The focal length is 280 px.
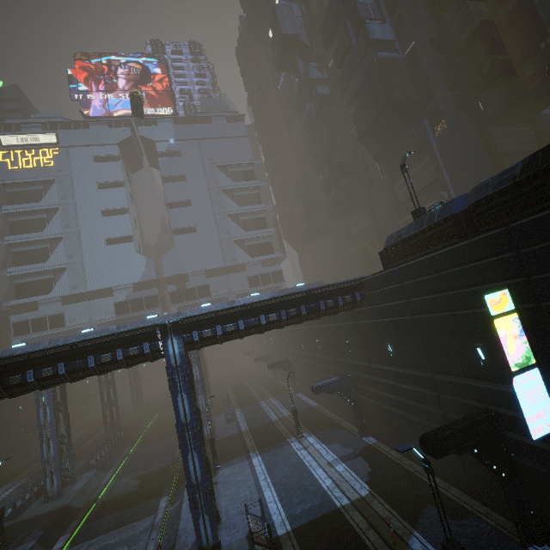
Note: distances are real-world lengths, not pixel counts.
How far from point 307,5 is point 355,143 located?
25.8 meters

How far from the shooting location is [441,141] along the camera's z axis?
90.4 ft

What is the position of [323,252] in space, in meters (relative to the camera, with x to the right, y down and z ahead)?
(9.99, -4.69, 56.59)

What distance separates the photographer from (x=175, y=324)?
15.5 metres

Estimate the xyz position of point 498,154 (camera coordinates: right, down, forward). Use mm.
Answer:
(20755, -11237, 25594)

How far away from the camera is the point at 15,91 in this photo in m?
69.8

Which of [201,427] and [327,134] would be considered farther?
[327,134]

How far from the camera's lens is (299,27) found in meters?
44.4

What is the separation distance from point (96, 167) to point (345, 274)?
178 ft

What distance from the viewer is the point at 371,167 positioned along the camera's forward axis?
3838 cm

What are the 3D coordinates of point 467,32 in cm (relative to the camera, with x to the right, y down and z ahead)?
(1846, -2334, 2644)

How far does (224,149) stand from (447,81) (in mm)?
47439

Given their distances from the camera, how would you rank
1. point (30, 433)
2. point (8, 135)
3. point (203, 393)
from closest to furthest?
point (203, 393), point (30, 433), point (8, 135)

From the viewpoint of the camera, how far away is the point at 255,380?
56.0 m

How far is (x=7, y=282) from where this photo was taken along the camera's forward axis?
5097cm

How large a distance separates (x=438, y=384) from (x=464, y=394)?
1427 mm

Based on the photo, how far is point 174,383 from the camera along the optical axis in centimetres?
1499

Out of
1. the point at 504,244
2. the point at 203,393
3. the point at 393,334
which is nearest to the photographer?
the point at 504,244

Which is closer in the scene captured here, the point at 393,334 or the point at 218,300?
the point at 393,334

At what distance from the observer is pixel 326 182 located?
44.2 m

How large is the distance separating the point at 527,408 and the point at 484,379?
10.2ft

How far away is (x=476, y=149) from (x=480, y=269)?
21.5m

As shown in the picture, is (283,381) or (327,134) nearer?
(327,134)
